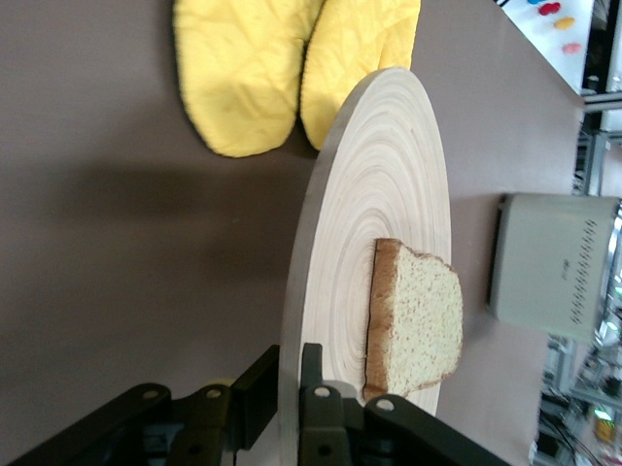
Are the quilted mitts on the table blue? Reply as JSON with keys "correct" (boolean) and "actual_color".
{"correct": false, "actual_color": "yellow"}
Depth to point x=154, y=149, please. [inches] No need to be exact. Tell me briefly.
Depth: 9 inches.
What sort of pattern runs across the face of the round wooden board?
Curved wood-grain rings
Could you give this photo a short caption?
Robot gripper grasping a wooden board with bread
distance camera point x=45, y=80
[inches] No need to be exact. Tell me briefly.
Looks like 7 inches.
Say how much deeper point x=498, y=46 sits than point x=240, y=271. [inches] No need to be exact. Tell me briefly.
By about 13 inches.
